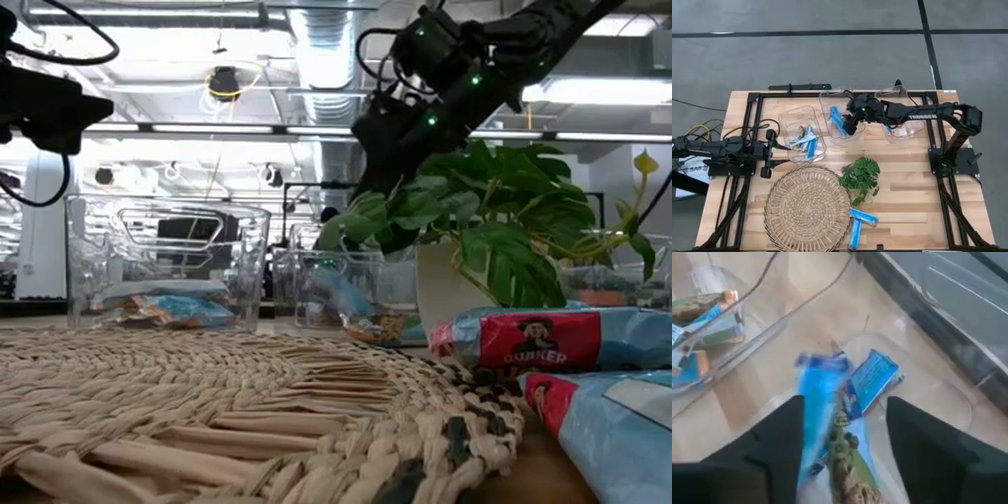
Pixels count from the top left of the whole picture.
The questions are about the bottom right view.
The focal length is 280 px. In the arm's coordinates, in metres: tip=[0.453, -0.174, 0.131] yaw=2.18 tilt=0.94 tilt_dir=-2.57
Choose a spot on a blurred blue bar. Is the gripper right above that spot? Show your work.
Blurred blue bar: pixel (818, 413)
Going straight down, the gripper lands at: (825, 474)
Gap right in the image ≈ -0.007 m
Gap up in the image ≈ 0.041 m
Image right, in the arm's axes = (cos(yaw), sin(yaw)) = (cos(2.18), sin(2.18)) = (-0.572, 0.820)
Image up, in the arm's axes = (-sin(yaw), cos(yaw)) = (-0.820, -0.572)
Move = gap right · image right + gap up · image up = -0.007 · (-0.572, 0.820) + 0.041 · (-0.820, -0.572) = (-0.030, -0.029) m
Goal = tip + move = (0.453, -0.174) + (-0.030, -0.029) = (0.423, -0.203) m
Distance to move = √((-0.030)² + (-0.029)²) = 0.042 m
Lined up (within 0.02 m)? 0.042 ≥ 0.02, so no
